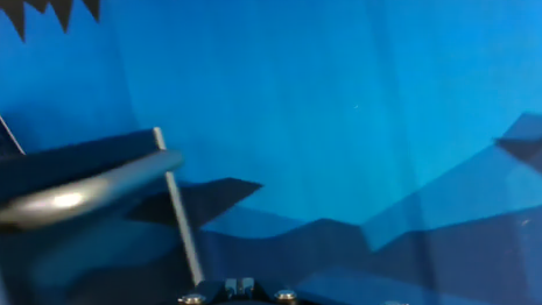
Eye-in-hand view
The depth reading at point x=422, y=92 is 40.4 centimeters.
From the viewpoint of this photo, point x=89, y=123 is 44.0 centimeters away.
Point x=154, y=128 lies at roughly 42.6 centimeters from the camera.
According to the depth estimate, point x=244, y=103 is 42.1 centimeters from the camera.
